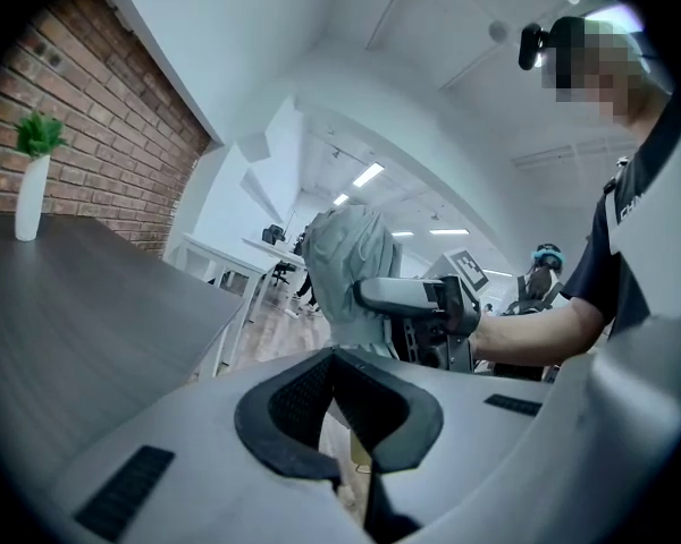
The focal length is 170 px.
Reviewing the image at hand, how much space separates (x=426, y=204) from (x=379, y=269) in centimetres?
404.2

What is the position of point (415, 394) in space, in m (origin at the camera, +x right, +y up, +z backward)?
(0.031, -0.051, -0.059)

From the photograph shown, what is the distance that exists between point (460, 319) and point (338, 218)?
0.480ft

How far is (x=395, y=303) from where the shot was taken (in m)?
0.128

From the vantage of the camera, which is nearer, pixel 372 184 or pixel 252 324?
pixel 252 324

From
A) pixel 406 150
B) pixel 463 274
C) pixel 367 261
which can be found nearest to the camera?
pixel 367 261

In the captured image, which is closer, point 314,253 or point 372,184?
point 314,253

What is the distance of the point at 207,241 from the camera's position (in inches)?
36.99

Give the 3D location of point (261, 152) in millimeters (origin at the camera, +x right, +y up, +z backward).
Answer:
(-648, 997, -1164)

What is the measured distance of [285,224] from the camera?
418.3 cm

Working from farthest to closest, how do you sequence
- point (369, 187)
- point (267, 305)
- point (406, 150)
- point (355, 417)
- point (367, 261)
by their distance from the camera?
point (369, 187) → point (267, 305) → point (406, 150) → point (367, 261) → point (355, 417)

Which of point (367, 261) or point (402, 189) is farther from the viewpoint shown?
point (402, 189)

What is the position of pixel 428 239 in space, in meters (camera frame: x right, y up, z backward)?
(2.307, 0.839, -4.192)

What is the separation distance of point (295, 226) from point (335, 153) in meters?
2.020

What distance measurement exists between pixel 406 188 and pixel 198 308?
13.327ft

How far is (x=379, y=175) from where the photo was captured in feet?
10.942

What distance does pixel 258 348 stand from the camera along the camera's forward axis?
4.527 ft

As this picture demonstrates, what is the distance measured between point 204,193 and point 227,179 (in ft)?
0.780

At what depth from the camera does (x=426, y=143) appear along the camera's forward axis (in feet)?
4.392

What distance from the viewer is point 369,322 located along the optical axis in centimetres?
14.2

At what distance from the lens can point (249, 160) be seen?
120.9 cm

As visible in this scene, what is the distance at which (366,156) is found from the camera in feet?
9.662

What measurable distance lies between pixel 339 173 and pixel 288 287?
9.622 ft
